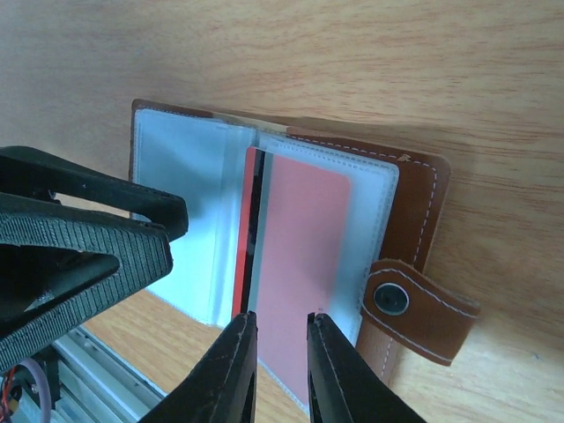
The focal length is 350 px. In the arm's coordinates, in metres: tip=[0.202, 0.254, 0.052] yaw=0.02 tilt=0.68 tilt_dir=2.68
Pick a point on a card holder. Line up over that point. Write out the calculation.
Card holder: pixel (376, 196)
Spot straight below the gripper: (331, 297)
Offset right in the picture ≈ 0.014 m
Offset up in the picture ≈ 0.036 m
Picture right, in the arm's axes = (cos(yaw), sin(yaw)) = (cos(0.02), sin(0.02)) = (1.000, 0.020)
Picture up, in the arm's axes = (-sin(yaw), cos(yaw)) = (-0.020, 1.000)
Move = offset right × picture right + offset up × picture up = 0.014 × (1.000, 0.020) + 0.036 × (-0.020, 1.000) = (0.013, 0.036) m
Goal = tip + move = (0.202, 0.254) + (0.013, 0.036) = (0.215, 0.290) m
Distance to move = √(0.013² + 0.036²) = 0.038 m
Already lined up (within 0.02 m)? 0.038 ≥ 0.02, so no
